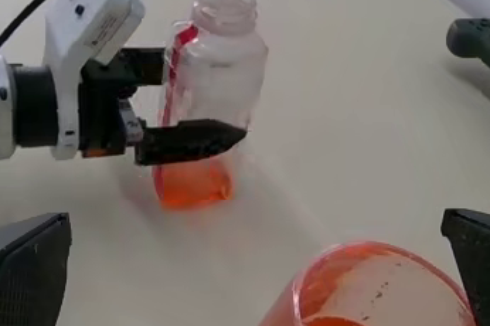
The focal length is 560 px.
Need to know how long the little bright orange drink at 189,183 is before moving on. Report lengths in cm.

5.6

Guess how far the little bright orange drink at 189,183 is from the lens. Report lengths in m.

0.397

